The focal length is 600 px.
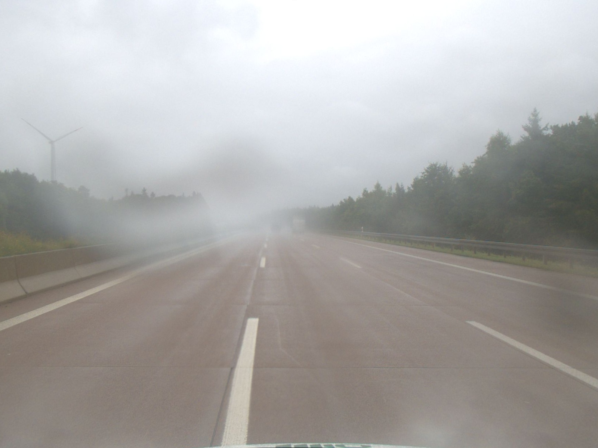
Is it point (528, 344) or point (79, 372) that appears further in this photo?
point (528, 344)

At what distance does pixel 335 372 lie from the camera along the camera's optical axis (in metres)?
6.29

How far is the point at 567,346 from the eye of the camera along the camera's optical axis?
7667 mm

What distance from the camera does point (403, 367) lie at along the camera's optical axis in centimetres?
663

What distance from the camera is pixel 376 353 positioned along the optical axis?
727 cm

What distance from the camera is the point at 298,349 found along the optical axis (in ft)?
24.6

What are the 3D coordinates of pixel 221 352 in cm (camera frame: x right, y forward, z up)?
(-91, 710, -144)

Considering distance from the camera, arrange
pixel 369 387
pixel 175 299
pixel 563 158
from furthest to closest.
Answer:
pixel 563 158, pixel 175 299, pixel 369 387

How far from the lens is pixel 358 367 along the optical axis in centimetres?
644

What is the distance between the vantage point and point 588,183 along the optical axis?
50754 millimetres

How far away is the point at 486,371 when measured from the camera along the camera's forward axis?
6.38m

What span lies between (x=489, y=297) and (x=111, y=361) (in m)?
8.89

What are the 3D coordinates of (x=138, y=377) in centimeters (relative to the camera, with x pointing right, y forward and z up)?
(-161, 605, -147)

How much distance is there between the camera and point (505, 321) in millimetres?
9651

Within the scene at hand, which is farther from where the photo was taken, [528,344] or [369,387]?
[528,344]

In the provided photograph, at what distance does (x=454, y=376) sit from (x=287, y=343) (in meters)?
2.27

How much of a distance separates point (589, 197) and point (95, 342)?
48868 mm

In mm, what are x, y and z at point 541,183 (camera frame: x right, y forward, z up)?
(22504, 56352, 3640)

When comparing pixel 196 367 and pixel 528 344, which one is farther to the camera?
pixel 528 344

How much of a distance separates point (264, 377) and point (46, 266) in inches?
360

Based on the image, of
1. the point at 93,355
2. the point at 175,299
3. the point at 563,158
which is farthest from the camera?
the point at 563,158

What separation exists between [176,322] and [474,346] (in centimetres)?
439

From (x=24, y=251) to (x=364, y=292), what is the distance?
7.31 meters
